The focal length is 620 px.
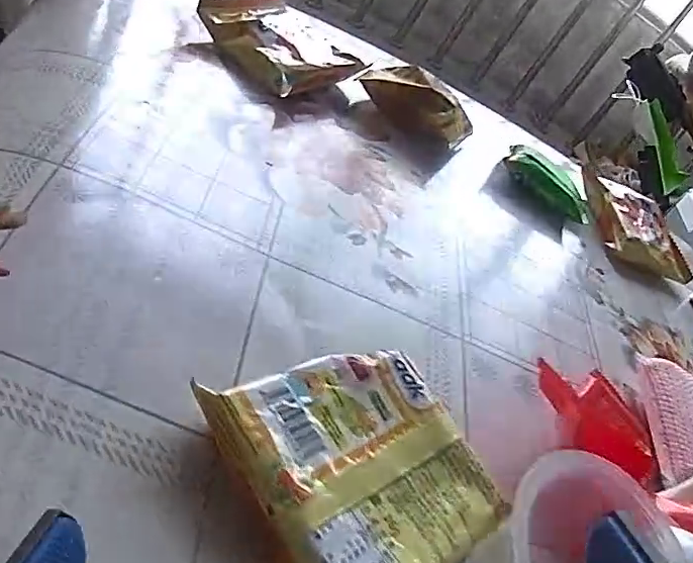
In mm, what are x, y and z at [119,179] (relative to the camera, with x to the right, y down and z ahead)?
(-99, -47, 259)

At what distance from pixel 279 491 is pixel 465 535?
0.070 metres

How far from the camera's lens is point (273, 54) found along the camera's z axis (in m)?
0.374

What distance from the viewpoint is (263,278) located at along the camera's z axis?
25.9cm

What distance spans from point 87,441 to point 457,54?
2032mm

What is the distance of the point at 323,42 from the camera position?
1.367 feet

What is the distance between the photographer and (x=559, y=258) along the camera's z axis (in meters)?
0.402

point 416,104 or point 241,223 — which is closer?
point 241,223

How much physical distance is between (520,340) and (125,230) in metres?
0.203

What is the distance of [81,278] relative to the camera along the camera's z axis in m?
0.215

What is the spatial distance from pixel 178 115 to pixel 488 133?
27.0 centimetres

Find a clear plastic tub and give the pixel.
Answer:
[561, 560]

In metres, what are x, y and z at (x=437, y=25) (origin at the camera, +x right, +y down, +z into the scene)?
(0.302, -0.850, 1.926)

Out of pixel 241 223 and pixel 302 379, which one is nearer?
pixel 302 379

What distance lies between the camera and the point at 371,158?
371 mm

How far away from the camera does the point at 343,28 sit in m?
1.875

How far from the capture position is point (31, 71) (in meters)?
0.287

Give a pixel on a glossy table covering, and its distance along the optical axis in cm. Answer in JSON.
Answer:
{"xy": [167, 237], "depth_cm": 24.9}

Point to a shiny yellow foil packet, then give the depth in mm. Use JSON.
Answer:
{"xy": [349, 489], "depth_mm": 189}

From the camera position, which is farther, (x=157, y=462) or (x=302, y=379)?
(x=302, y=379)
